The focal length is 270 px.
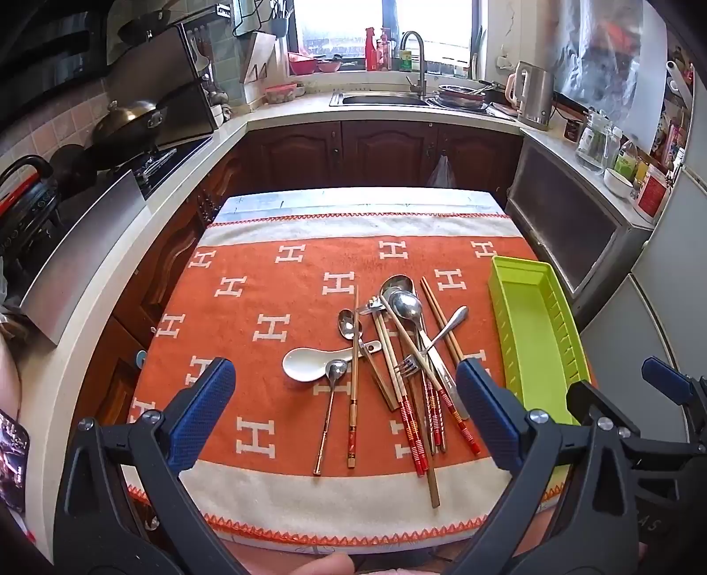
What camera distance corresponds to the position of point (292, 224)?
1.715 ft

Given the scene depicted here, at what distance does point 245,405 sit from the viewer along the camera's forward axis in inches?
11.18

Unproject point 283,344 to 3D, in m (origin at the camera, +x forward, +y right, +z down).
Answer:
(0.343, -0.082, 0.087)

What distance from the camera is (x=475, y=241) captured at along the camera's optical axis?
0.472 meters

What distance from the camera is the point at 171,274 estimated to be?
51.4 cm

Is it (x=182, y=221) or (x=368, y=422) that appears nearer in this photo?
(x=368, y=422)

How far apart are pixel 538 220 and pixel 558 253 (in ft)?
0.554

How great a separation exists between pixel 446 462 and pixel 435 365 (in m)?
0.120

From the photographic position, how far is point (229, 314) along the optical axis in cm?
37.8

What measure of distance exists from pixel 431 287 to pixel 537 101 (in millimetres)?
1120

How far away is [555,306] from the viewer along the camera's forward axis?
331mm

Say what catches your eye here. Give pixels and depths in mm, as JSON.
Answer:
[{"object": "fork", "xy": [409, 365], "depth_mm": 306}, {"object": "white ceramic spoon", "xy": [309, 362], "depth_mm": 311}, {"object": "cloth", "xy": [265, 283], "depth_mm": 417}, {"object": "empty lime-green tray", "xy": [537, 327], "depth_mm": 333}]

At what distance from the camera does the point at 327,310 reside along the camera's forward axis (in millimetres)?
378

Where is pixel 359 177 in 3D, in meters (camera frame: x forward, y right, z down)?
(1.033, 0.051, -0.400)

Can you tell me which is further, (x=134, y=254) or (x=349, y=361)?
(x=134, y=254)

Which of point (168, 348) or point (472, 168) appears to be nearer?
point (168, 348)

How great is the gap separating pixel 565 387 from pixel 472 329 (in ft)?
0.564

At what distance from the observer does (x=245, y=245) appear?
19.11 inches
